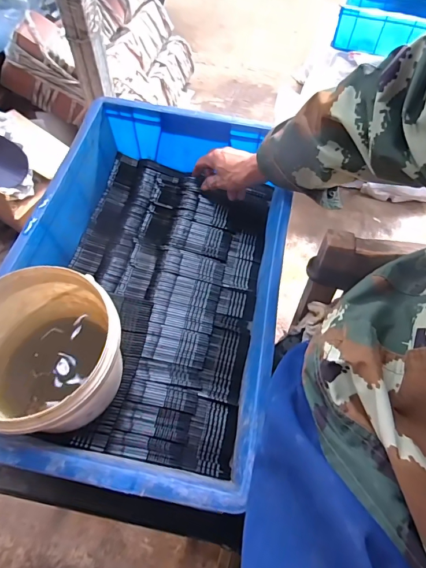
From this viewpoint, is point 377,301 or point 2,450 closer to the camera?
point 377,301

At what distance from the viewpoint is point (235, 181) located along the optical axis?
539 mm

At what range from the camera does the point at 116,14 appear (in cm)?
146.6

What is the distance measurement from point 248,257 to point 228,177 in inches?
5.63

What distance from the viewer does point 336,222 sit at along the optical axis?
4.946 feet

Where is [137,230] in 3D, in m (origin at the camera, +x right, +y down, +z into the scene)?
(-0.130, -0.099, 0.626)

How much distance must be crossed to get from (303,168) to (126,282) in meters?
0.326

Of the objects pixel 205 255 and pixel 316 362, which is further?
pixel 205 255

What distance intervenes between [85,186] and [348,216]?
1207 mm

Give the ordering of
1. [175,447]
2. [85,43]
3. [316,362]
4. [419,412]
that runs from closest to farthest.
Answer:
1. [419,412]
2. [316,362]
3. [175,447]
4. [85,43]

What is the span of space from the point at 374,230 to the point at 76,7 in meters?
1.333

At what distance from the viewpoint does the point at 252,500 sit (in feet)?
1.047

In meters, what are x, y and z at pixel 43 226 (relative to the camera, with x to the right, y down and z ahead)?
(-0.234, -0.085, 0.503)

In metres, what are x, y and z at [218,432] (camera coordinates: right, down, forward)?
(0.009, 0.190, 0.519)

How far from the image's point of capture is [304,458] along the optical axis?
0.928 ft

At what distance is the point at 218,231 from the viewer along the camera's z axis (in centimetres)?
62.3

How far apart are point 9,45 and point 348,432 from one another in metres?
1.576

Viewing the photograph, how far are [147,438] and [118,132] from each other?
1.621 ft

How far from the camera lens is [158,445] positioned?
48.9 centimetres

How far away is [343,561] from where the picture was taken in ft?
0.776

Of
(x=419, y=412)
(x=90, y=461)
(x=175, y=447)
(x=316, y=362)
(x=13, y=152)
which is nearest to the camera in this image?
(x=419, y=412)

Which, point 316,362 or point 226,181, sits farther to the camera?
point 226,181

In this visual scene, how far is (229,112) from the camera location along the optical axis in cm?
186.5
